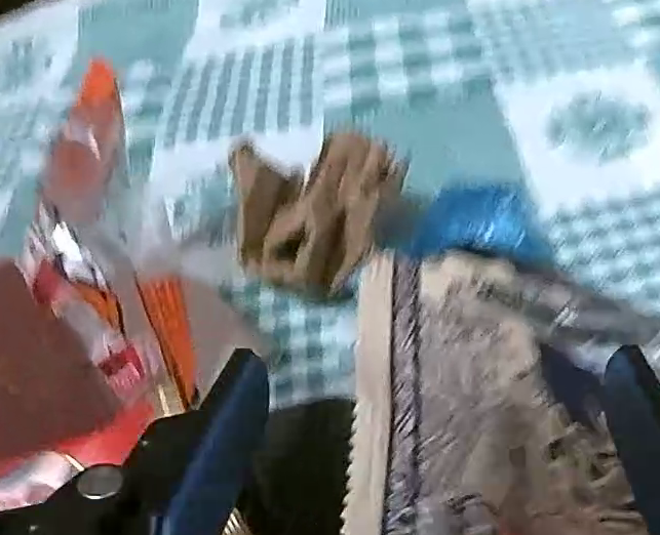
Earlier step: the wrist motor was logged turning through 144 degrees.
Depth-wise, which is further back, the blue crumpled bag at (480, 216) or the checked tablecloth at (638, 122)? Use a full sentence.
Of the blue crumpled bag at (480, 216) and the checked tablecloth at (638, 122), the one sitting further away is the checked tablecloth.

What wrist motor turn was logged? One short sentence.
The wrist motor turned through 144 degrees.

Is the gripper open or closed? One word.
Open

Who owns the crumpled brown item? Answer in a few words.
Can't tell from the photo.

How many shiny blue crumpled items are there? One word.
One

